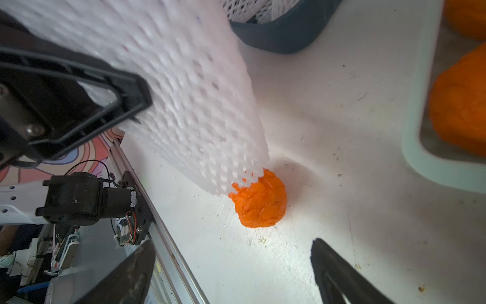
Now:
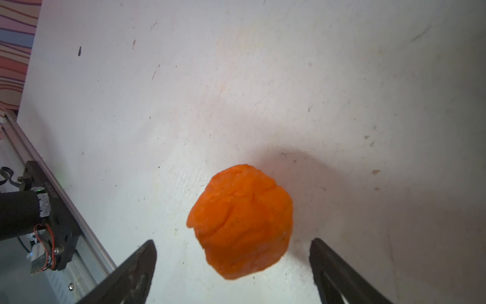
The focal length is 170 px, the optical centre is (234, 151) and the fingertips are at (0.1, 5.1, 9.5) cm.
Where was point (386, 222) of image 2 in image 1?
[346, 205]
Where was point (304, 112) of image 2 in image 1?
[298, 140]
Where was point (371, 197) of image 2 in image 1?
[337, 190]
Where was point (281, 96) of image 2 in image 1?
[286, 130]
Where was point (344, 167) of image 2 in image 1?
[322, 172]
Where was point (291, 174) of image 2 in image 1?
[291, 177]
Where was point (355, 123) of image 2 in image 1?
[327, 146]
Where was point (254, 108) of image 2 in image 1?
[271, 137]
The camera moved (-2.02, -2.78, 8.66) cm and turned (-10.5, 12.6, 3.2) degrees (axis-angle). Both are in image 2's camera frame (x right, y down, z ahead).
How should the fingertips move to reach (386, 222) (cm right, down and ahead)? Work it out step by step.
In image 1: (346, 205)
Lens distortion: small
Corrected for the turn = (346, 205) rotated by (10.5, -12.6, -3.2) degrees = (297, 164)
Disparity in x = 297 − 386 = -89 px
Pixels from centre = 297 − 234 = 63 px
Depth = (focal length × move right − pixels from centre × move ahead) ÷ disparity = (170 × (-2.02) − 63 × 8.66) ÷ (-89) = (-343.4 − 545.58) ÷ (-89) = -888.98 ÷ (-89) = 10.0 cm
Right of the camera ≈ 9.0 cm
Down from the camera ≈ 3.9 cm
Offset = (right, down, depth) − fingertips = (9.0, 3.9, 10.0) − (0.1, 5.1, 9.5) = (8.9, -1.2, 0.5) cm
Would the fingertips close on that exact spot? no
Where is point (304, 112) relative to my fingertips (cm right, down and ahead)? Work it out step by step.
In image 1: (298, 140)
Lens distortion: small
Corrected for the turn = (298, 140) rotated by (10.5, -12.6, -3.2) degrees = (258, 107)
Disparity in x = 258 − 304 = -46 px
Pixels from centre = 258 − 234 = 24 px
Depth = (focal length × move right − pixels from centre × move ahead) ÷ disparity = (170 × (-2.02) − 24 × 8.66) ÷ (-46) = (-343.4 − 207.84) ÷ (-46) = -551.24 ÷ (-46) = 12.0 cm
Right of the camera ≈ 4.9 cm
Down from the camera ≈ -2.6 cm
Offset = (right, down, depth) − fingertips = (4.9, -2.6, 12.0) − (0.1, 5.1, 9.5) = (4.8, -7.7, 2.5) cm
Would the fingertips close on that exact spot? no
